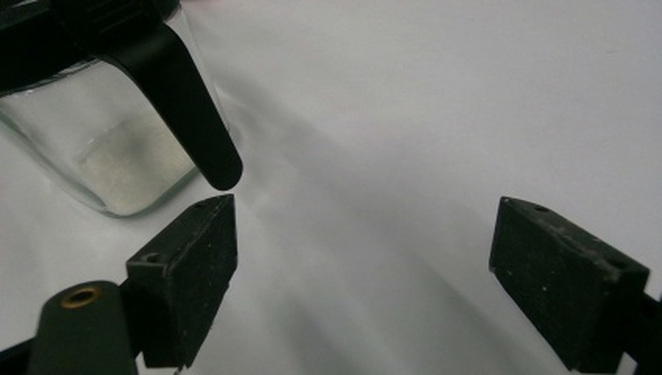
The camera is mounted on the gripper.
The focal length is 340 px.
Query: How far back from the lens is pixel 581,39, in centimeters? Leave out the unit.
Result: 19.7
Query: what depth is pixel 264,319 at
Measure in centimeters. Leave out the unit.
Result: 11.6
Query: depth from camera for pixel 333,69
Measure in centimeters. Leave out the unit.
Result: 20.2
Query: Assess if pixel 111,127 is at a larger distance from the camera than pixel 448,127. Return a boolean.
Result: false
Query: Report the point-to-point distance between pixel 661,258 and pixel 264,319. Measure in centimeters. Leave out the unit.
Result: 13.6
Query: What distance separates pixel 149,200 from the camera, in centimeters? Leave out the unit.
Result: 14.3
